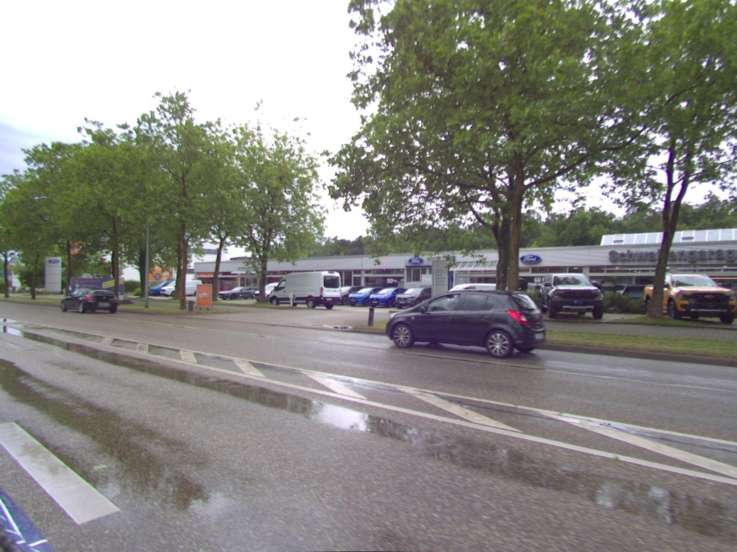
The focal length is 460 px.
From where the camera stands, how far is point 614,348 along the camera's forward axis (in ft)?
35.5

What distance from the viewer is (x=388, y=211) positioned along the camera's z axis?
18.3 metres

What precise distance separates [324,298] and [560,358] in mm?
21889

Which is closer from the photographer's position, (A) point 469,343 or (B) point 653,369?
(B) point 653,369

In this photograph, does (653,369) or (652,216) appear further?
(652,216)

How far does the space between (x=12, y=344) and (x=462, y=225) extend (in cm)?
1526

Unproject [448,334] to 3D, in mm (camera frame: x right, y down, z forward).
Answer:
(1842, 1318, 10597)

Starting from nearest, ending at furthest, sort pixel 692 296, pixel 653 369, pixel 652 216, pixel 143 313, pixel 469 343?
pixel 653 369
pixel 469 343
pixel 652 216
pixel 692 296
pixel 143 313

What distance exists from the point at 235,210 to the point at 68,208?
49.3ft

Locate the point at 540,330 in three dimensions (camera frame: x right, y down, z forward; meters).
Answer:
(3.44, 1.05, 9.22)

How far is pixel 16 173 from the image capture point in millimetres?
43744

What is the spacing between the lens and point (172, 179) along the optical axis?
27.0 m

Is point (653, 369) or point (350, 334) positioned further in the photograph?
point (350, 334)

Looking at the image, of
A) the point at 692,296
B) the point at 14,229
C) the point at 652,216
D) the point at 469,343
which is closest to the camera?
the point at 469,343

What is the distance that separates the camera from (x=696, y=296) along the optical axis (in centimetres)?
1636

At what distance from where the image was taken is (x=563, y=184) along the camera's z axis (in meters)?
18.6

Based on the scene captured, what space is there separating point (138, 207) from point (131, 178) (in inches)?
89.5

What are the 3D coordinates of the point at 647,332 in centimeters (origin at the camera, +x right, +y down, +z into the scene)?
(851, 169, 1406)

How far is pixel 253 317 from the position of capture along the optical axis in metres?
22.5

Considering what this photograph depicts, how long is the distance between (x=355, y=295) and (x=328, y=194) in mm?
23469

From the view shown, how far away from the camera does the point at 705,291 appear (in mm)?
16256

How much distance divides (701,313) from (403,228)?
37.9 feet

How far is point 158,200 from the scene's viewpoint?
22577mm
